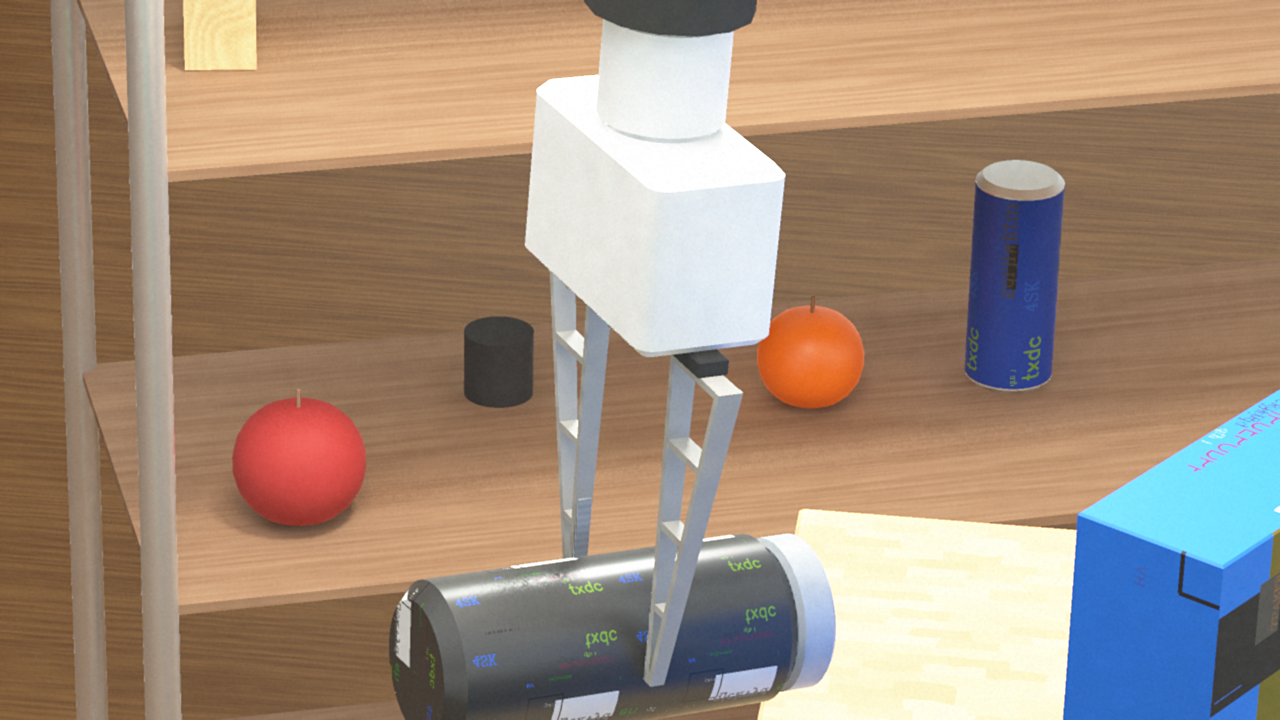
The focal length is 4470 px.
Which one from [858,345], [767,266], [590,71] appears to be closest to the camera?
[767,266]

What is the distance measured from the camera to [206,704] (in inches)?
132.84

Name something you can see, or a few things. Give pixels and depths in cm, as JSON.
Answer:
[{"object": "jar", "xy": [599, 635], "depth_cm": 152.8}]

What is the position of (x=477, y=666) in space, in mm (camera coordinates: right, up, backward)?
(-55, -103, -1508)

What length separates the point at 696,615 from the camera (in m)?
1.544

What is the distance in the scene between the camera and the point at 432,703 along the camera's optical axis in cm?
152.1

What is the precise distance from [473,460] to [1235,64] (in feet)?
1.626

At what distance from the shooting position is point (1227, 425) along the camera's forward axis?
4.723ft

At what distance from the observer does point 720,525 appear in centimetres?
253.7

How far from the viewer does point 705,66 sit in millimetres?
1456

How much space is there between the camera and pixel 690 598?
154.5cm

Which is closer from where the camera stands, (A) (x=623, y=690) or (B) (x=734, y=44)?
(A) (x=623, y=690)

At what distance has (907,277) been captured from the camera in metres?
4.101

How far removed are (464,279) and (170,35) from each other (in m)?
1.583

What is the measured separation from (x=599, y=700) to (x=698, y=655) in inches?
1.52

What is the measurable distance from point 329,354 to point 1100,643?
1.377 meters

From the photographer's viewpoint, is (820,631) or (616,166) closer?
(616,166)

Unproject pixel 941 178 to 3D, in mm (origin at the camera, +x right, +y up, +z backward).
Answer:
(290, 175, -4310)
